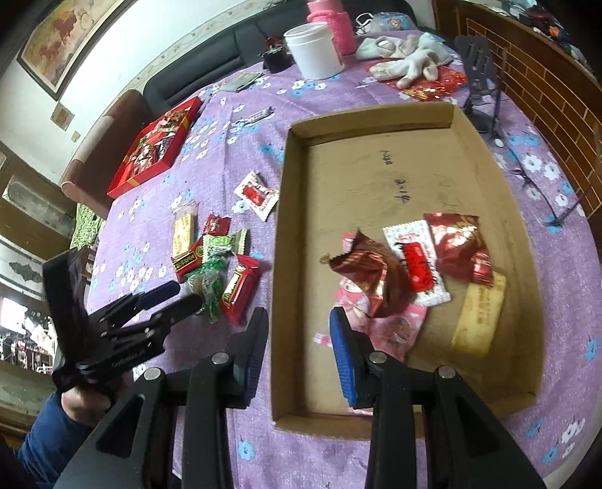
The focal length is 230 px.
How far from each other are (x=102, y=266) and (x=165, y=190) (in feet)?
0.801

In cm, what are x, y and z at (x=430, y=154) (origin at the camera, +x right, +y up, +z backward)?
(14.4, 10.8, -20.8)

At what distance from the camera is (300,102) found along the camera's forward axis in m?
0.316

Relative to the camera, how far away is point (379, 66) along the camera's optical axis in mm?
276

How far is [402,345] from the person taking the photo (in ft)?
0.471

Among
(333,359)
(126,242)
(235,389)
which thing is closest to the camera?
(235,389)

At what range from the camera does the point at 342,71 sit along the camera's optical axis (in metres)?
0.327

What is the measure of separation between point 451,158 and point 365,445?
11.38 inches

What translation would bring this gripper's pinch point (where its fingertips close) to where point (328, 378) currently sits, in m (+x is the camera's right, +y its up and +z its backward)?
(0.022, -0.066, -0.039)

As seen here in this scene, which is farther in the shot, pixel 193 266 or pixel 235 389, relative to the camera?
pixel 193 266

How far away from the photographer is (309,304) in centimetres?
19.9

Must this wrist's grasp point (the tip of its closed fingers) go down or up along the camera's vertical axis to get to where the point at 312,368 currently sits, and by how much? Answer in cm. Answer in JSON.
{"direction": "down", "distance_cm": 5.9}

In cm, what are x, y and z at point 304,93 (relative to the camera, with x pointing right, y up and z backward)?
(0.9, 27.0, -32.5)

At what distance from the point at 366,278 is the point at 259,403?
14.9 cm

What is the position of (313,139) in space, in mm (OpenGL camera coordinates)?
(17, 140, -261)

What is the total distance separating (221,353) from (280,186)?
6.67 inches

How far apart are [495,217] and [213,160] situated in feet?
1.270

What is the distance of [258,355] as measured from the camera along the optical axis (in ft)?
0.278

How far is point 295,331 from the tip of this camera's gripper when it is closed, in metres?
0.067

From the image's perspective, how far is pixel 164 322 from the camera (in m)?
0.168

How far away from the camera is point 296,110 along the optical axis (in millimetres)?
309

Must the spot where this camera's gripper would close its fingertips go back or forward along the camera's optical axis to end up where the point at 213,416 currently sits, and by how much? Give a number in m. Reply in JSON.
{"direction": "back", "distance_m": 0.080}

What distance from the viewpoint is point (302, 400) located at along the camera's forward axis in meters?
0.167

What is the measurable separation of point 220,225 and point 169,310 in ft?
0.406

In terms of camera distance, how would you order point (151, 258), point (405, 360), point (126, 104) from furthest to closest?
point (126, 104) > point (151, 258) > point (405, 360)

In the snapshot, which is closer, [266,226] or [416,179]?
[416,179]

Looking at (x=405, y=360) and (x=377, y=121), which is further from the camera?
(x=377, y=121)
